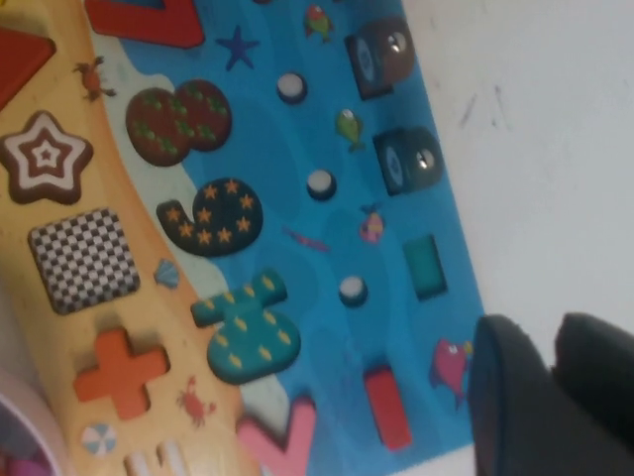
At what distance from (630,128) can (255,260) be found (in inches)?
7.43

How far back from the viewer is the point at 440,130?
269 millimetres

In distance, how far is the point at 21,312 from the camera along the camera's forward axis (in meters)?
0.238

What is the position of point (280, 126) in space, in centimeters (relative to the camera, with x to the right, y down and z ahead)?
(-1.2, -5.0, 25.1)

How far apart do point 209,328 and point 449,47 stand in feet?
0.532

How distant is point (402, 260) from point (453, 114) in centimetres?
7.0

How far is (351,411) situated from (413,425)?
3.0 cm

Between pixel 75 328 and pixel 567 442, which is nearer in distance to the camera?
pixel 567 442

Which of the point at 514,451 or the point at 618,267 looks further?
the point at 618,267

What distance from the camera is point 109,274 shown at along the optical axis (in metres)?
0.245

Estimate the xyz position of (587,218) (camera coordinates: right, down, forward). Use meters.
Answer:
(0.132, -0.012, 0.285)

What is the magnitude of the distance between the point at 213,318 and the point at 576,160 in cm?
18.2

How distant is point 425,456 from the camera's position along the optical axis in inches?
10.79

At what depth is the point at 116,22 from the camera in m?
0.236

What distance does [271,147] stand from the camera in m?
0.251

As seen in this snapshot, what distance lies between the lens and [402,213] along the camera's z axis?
263mm

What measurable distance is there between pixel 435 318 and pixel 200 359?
4.14 inches

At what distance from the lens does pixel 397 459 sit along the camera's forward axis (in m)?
0.272

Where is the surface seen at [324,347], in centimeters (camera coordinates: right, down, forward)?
(0.7, 4.5, 26.3)

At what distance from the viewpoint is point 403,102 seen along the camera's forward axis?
25.9cm

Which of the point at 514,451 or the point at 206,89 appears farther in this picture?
the point at 206,89
